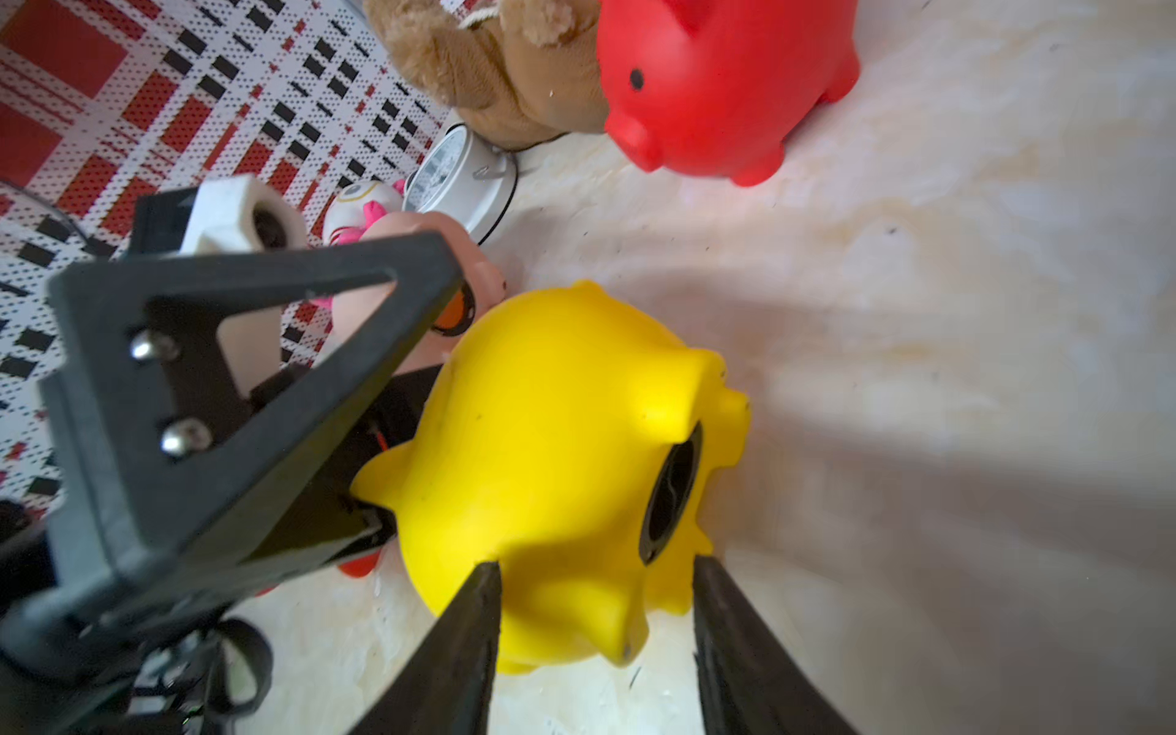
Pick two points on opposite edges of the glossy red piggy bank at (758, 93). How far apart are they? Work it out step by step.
Physical size ≈ 12.0 cm
Opposite edges: (604, 93), (848, 93)
Apparent size = 848 − 604 = 244 px
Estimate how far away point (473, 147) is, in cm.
37.4
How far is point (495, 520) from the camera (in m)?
0.10
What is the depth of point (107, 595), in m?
0.07
